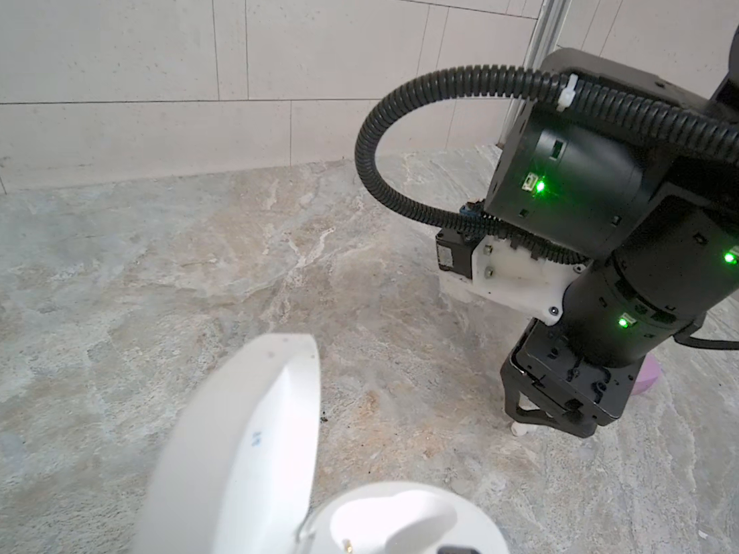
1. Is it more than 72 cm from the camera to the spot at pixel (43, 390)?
No.
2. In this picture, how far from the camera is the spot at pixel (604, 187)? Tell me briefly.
About 19.4 cm.
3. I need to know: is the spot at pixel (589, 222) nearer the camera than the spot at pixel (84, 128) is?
Yes.
